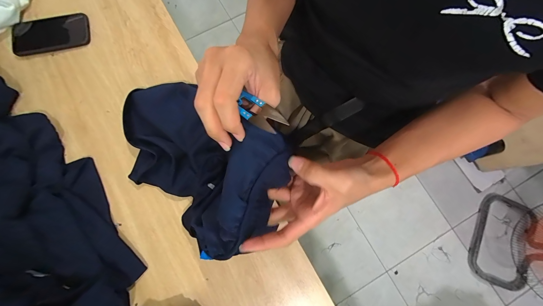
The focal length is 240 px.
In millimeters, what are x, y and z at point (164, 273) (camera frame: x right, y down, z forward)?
(-188, 213, 431)

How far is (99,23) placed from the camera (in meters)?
0.54

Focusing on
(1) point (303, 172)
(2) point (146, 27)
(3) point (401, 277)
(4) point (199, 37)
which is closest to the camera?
(1) point (303, 172)

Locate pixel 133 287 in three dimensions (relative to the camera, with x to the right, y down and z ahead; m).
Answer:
(-0.243, 0.237, 0.429)

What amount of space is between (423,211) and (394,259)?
0.30m

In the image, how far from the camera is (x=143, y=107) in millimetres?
468

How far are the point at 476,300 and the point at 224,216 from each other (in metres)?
1.54

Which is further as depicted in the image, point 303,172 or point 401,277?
point 401,277

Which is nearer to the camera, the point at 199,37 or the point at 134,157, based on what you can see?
the point at 134,157

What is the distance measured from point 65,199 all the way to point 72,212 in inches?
1.13

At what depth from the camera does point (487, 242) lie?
1.29 metres

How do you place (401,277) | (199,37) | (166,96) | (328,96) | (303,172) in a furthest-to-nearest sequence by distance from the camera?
(199,37) > (401,277) > (166,96) > (328,96) > (303,172)

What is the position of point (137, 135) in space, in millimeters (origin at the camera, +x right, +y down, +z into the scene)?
(-249, -32, 455)

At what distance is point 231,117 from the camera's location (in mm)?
234

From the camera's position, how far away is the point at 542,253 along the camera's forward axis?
1082mm

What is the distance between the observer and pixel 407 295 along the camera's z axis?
47.10 inches

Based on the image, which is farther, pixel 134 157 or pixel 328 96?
pixel 134 157

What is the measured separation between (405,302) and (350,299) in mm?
273

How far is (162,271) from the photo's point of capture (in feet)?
1.42

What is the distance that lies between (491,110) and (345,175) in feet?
0.73

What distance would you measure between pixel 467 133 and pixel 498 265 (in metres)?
1.41

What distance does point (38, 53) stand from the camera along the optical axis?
0.52 m

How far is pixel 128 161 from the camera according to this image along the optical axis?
473 mm
